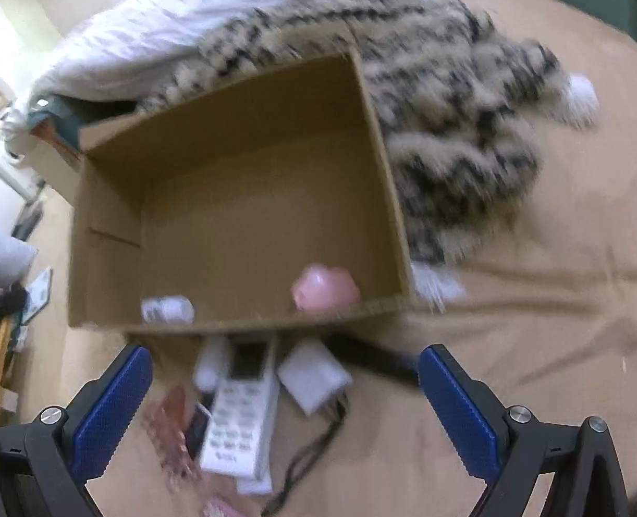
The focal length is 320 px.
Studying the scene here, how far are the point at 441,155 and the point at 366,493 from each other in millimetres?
260

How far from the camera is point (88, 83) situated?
0.402 metres

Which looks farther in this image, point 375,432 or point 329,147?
point 329,147

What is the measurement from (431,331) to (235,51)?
429 mm

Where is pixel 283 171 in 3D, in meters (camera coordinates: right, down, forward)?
(-0.033, -0.086, 0.306)

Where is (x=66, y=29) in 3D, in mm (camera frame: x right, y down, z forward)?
(-1292, -1233, 961)

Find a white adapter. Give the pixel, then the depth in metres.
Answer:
[314, 377], 0.217 metres

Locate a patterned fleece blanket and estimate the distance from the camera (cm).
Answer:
[457, 134], 25.9 cm

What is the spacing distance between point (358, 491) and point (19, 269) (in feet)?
6.969

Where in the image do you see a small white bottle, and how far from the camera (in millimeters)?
(167, 309), 282 millimeters

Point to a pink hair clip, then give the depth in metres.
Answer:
[170,431], 0.234 metres

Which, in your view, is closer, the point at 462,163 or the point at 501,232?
the point at 462,163

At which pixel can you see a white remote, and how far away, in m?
(241, 416), 0.205 m

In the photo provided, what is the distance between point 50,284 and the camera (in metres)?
1.171

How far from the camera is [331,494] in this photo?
183mm

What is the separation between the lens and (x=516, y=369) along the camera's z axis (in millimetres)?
196

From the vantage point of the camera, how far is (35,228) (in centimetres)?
160.0

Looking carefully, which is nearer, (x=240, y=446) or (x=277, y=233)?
(x=240, y=446)

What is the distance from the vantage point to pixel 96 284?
258mm

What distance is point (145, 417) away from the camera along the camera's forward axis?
0.246 metres

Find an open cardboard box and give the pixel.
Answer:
(233,322)

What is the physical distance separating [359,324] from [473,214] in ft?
0.450

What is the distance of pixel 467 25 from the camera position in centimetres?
31.3
